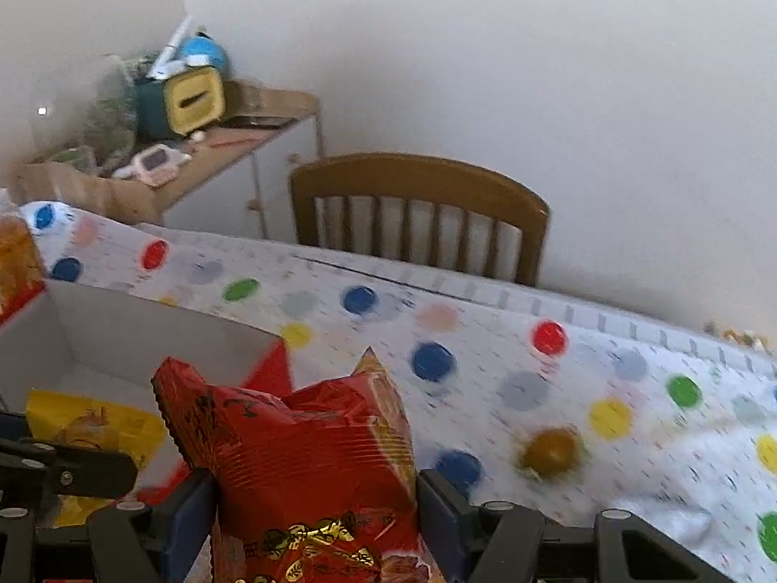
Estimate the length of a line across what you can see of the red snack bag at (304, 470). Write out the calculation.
Real size ~ 5.1 cm
Edge pixels: (221, 493), (410, 442)
Size in the image = sqrt((410 - 221)**2 + (493 - 442)**2) = 196 px
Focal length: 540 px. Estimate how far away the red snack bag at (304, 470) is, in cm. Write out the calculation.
Depth = focal length * real size / size in the image = 540 * 5.1 / 196 = 14.1 cm
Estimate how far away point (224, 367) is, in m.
0.425
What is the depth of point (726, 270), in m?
0.965
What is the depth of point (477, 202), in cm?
81.5
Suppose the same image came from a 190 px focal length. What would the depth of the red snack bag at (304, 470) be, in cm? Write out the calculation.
Depth = focal length * real size / size in the image = 190 * 5.1 / 196 = 4.9 cm
